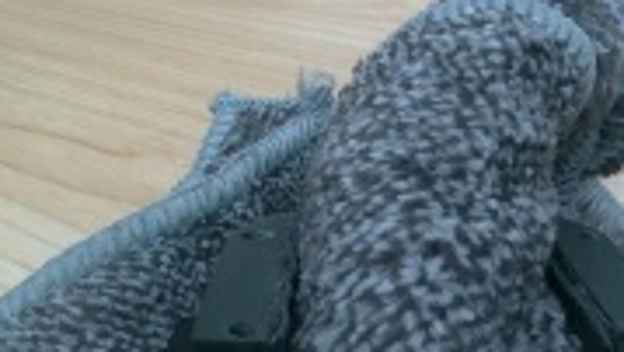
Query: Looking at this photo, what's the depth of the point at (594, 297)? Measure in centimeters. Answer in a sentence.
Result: Its depth is about 7.7 centimeters.
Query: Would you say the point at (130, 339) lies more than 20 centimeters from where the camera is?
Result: no
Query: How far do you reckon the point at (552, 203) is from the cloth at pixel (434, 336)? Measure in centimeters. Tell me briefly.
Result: Best guess: 2.7 centimeters.
